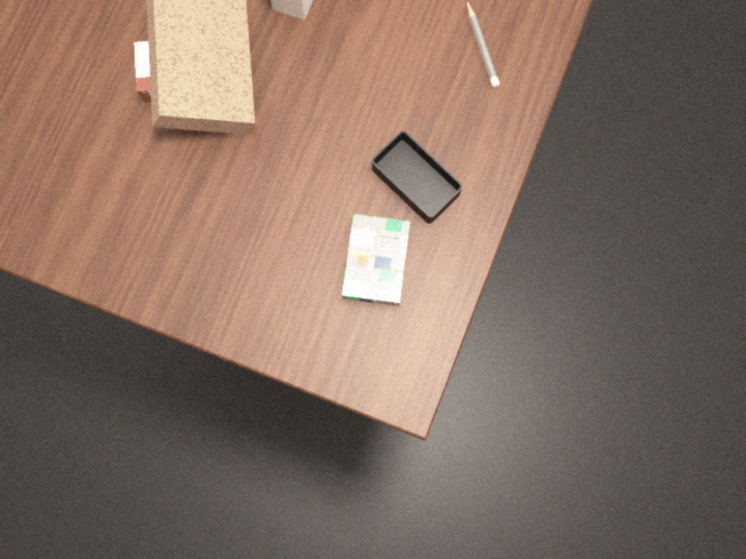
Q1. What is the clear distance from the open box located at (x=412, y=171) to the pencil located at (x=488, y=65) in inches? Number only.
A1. 4

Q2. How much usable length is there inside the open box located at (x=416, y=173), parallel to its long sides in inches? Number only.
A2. 3

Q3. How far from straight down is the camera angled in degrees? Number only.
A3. 11

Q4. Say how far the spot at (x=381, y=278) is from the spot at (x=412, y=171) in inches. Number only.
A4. 5

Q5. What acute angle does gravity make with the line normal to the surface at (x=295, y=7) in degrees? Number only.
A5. 90

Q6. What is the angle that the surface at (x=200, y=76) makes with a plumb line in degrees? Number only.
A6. 64

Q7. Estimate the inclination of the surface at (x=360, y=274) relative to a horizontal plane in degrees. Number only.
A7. 0

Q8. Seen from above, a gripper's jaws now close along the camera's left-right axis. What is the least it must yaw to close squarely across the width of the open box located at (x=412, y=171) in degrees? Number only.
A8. 45

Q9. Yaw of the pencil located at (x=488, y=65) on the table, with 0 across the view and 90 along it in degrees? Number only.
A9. 74

